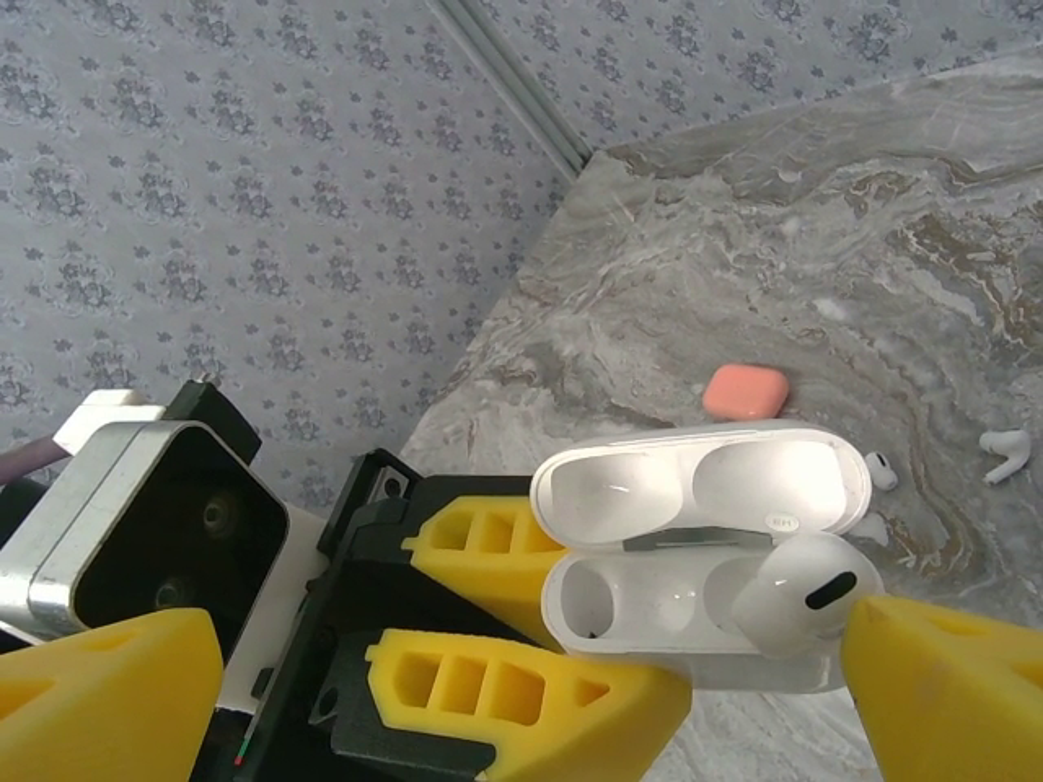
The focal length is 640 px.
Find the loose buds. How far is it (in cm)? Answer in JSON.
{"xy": [1014, 445], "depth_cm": 33.5}
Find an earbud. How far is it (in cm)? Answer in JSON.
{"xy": [809, 590], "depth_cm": 9.6}
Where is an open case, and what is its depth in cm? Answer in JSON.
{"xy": [685, 611], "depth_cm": 11.2}
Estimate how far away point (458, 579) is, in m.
0.148
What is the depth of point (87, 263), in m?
0.610
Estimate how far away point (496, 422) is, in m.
0.670
